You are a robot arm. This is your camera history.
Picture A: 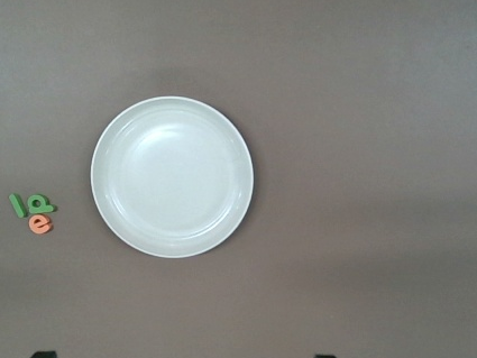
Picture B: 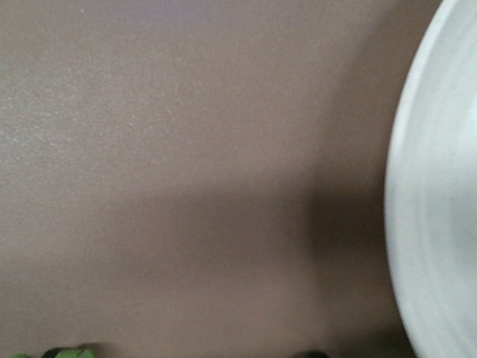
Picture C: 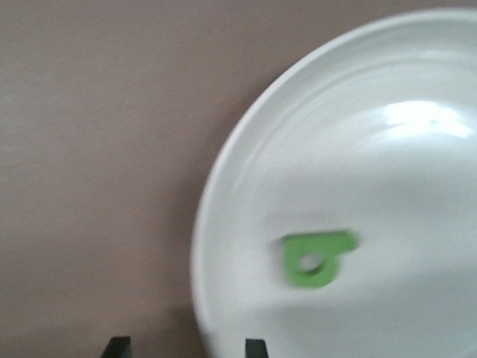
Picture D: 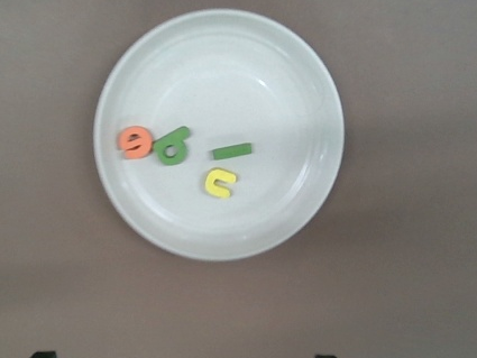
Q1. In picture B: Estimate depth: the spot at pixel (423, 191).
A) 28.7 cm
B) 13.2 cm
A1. B)

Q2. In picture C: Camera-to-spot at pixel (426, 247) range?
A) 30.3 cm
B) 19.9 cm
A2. B)

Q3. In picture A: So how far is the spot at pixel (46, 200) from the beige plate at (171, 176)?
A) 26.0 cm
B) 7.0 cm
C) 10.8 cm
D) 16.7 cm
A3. D)

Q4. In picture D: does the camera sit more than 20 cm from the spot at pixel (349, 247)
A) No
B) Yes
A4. B)

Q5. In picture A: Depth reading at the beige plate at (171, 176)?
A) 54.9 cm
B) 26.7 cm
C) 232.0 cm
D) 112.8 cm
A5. A)

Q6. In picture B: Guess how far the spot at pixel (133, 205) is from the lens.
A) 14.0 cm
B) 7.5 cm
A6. A)

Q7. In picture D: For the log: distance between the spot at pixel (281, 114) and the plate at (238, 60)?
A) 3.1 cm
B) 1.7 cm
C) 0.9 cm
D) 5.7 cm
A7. D)

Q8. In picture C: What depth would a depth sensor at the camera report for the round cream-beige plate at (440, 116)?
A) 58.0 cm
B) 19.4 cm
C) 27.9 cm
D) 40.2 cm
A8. B)

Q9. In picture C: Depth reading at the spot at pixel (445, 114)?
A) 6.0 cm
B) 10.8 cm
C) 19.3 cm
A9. C)

